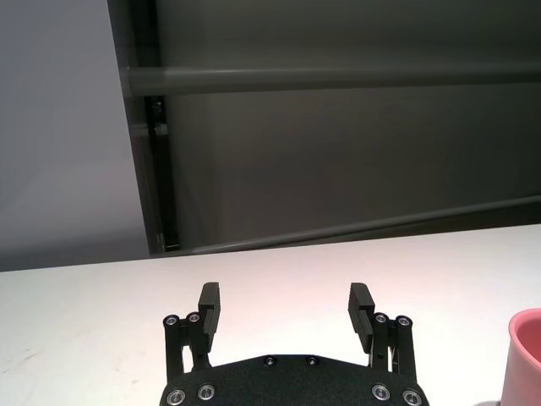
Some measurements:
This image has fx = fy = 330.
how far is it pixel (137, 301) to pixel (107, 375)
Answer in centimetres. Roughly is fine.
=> 10 cm.
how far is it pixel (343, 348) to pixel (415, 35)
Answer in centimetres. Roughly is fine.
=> 89 cm.
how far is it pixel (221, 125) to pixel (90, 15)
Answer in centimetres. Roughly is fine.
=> 45 cm.
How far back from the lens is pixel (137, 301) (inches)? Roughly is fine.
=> 14 in.
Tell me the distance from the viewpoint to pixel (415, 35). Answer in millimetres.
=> 873 mm.
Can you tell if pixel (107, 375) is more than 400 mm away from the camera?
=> No.
